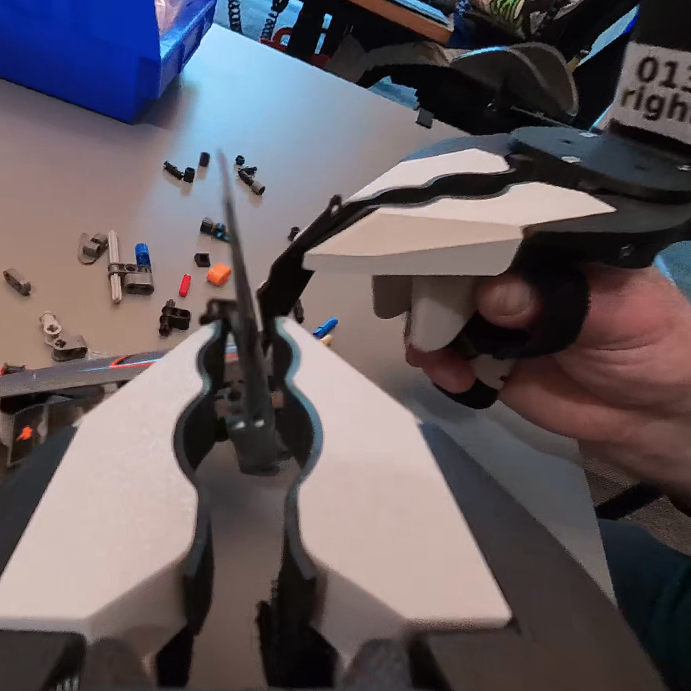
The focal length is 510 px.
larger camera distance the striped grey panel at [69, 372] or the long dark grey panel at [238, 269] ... the striped grey panel
